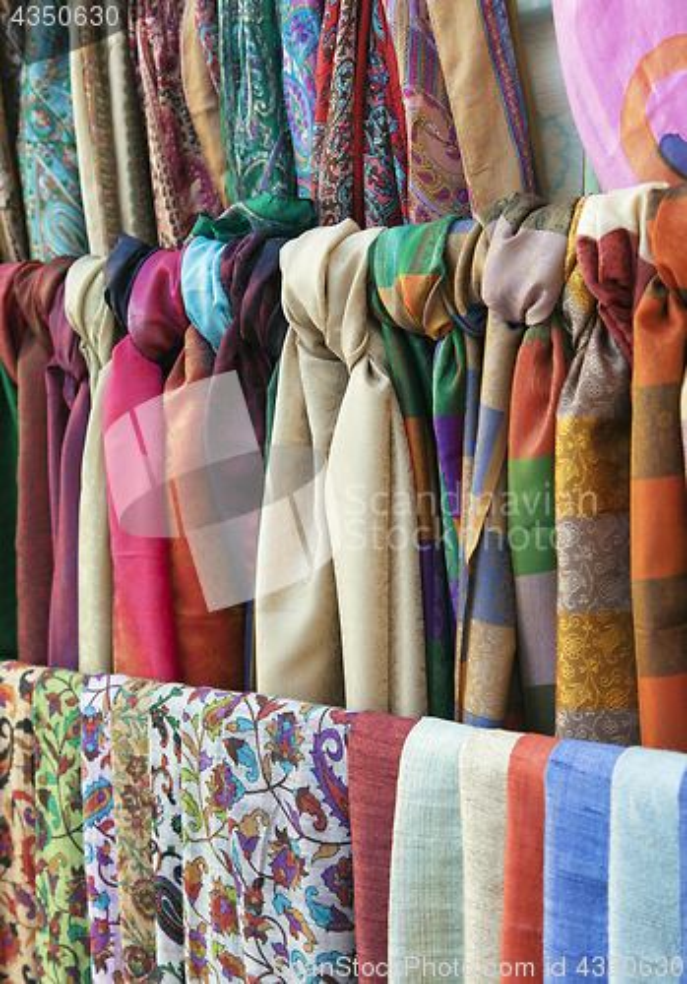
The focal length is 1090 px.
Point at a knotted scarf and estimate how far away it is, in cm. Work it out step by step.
Pixel: (599, 473)
Endpoints: (591, 737), (611, 193)
Size in the image = sqrt((611 - 591)^2 + (737 - 193)^2) = 544 px
Real size: about 73.6 cm
Distance = focal length * real size / size in the image = 1090 * 73.6 / 544 = 147.5 cm
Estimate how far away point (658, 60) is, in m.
1.515
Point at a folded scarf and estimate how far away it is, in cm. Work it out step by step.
Pixel: (343, 575)
Endpoints: (327, 229), (347, 705)
Size in the image = sqrt((347 - 327)^2 + (705 - 229)^2) = 476 px
Real size: about 73.3 cm
Distance = focal length * real size / size in the image = 1090 * 73.3 / 476 = 167.9 cm
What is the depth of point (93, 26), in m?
2.187
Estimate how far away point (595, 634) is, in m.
1.475
